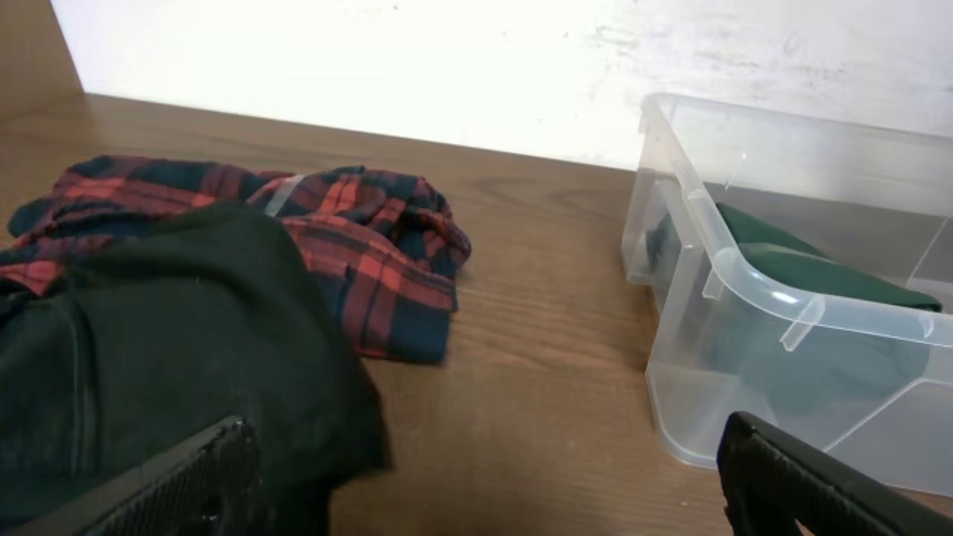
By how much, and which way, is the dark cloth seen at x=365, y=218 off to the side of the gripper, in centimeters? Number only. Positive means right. -7.9
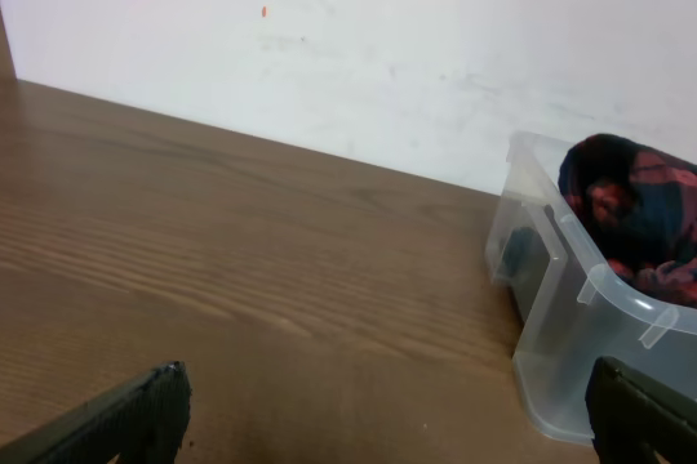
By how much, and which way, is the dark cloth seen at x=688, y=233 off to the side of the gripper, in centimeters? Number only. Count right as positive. +17.6
